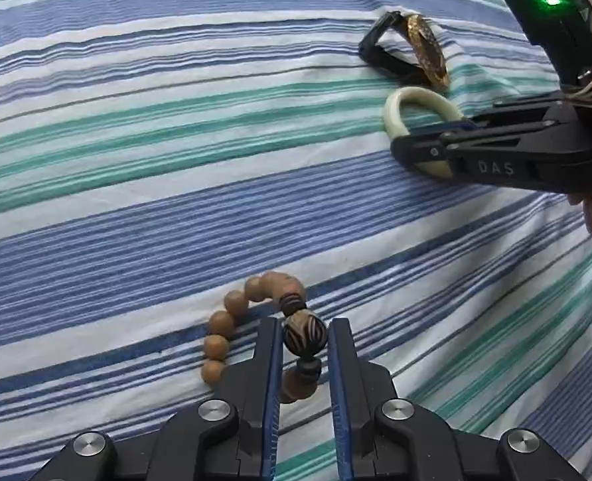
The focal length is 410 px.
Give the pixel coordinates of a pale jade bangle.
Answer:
[421, 98]

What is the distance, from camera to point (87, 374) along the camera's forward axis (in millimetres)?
155

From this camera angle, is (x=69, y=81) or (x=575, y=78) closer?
(x=575, y=78)

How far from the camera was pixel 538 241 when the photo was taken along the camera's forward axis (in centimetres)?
27.3

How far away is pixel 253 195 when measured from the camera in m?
0.22

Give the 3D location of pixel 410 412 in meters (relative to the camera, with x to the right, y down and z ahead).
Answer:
(0.022, 0.033, 0.072)

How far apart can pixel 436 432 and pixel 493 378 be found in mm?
179

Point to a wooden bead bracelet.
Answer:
(232, 305)

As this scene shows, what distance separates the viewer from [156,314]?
176 millimetres

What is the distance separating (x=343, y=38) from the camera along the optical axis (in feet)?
0.99

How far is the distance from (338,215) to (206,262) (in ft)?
0.26

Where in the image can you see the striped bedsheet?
(105, 118)

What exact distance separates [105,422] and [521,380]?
23.3 cm

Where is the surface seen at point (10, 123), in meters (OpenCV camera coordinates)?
(-0.166, -0.066, 0.188)

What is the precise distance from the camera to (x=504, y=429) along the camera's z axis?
7.90 inches

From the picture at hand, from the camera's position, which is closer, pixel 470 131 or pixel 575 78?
pixel 575 78

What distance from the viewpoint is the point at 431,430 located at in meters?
0.07

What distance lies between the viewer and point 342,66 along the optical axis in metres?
0.29

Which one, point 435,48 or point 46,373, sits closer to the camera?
point 46,373

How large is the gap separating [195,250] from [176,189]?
0.04 m
